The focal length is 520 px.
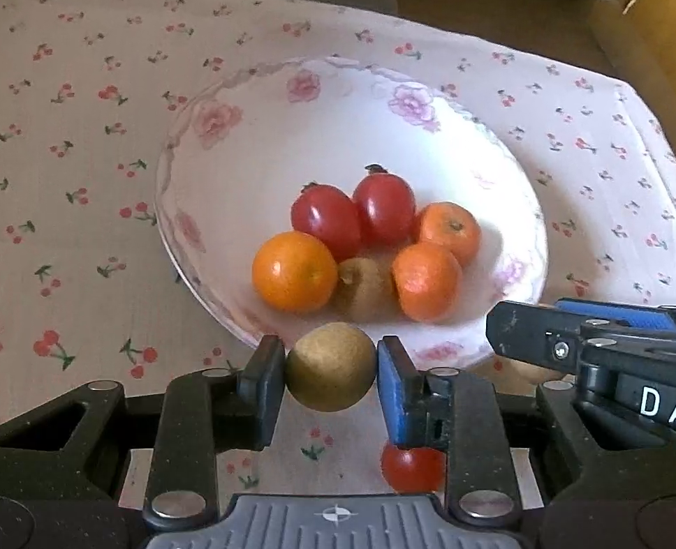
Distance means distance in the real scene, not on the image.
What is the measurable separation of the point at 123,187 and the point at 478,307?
181 mm

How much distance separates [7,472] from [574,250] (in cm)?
30.4

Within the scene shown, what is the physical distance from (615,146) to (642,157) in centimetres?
2.9

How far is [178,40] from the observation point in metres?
0.307

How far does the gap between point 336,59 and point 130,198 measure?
137 mm

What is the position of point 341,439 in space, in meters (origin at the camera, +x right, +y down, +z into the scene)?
(0.001, 0.068, 0.209)

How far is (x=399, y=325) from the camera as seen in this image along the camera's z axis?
23.1 centimetres

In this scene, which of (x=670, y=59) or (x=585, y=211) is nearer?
(x=585, y=211)

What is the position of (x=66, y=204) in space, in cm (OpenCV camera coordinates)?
(-13.1, -3.2, 22.6)

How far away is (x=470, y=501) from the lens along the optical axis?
0.209ft

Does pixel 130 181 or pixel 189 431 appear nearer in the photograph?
pixel 189 431

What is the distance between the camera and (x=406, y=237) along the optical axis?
0.243 meters

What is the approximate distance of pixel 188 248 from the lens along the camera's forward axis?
20.5cm

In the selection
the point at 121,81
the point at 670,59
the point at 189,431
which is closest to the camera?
the point at 189,431

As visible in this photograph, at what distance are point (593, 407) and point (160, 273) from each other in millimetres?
187

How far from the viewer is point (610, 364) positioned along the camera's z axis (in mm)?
99

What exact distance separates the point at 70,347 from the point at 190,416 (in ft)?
0.448

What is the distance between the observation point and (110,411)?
88mm

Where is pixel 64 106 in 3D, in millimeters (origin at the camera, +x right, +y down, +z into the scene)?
(-155, -92, 256)

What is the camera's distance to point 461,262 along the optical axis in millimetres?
240

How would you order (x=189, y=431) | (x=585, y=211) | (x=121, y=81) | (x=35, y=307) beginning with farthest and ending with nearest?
(x=585, y=211), (x=121, y=81), (x=35, y=307), (x=189, y=431)

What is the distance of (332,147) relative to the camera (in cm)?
27.8
